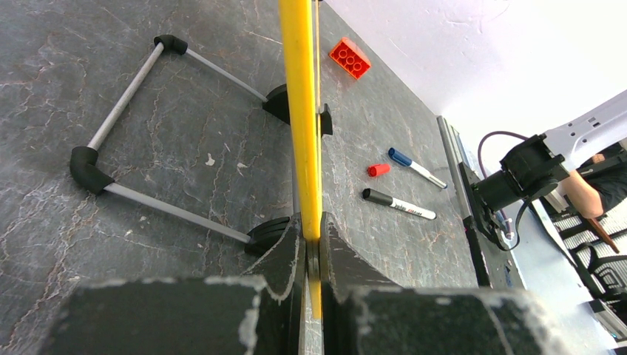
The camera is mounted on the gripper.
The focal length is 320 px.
What's the distance from the claw tips to the blue-capped marker at (397, 155)? Answer in a sentence. I estimate 31.5 cm.
Which way should I jog the tool to line it up with the red cap at (377, 169), left or right? Tell me briefly. Right, as far as I can tell.
Tell me how much farther the gripper must advance to line up with the red cap at (377, 169). Tell me briefly. 16.2 cm or so.
